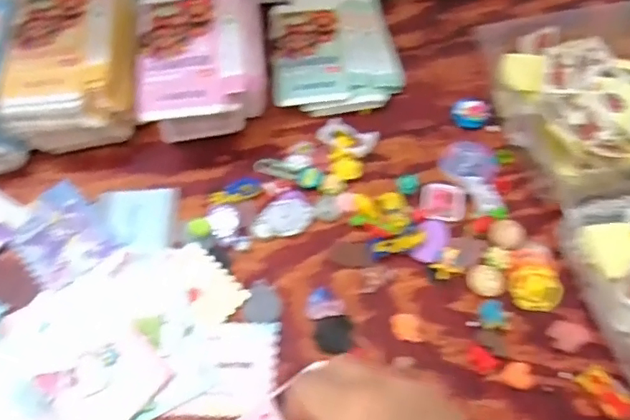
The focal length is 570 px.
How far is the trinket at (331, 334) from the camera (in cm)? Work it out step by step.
Endpoints: (313, 334), (353, 334)
Real span ≈ 2.8 cm
Apparent span = 353 − 313 = 40 px
Distance = focal length × real span ÷ apparent span = 570 × 2.8 ÷ 40 = 39.9 cm
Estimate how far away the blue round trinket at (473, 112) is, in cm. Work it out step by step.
Endpoints: (450, 114), (491, 114)
Real span ≈ 3.7 cm
Apparent span = 491 − 450 = 41 px
Distance = focal length × real span ÷ apparent span = 570 × 3.7 ÷ 41 = 51.4 cm
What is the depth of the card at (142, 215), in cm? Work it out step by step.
Endpoints: (95, 205), (177, 205)
Real span ≈ 6.5 cm
Apparent span = 177 − 95 = 82 px
Distance = focal length × real span ÷ apparent span = 570 × 6.5 ÷ 82 = 45.2 cm
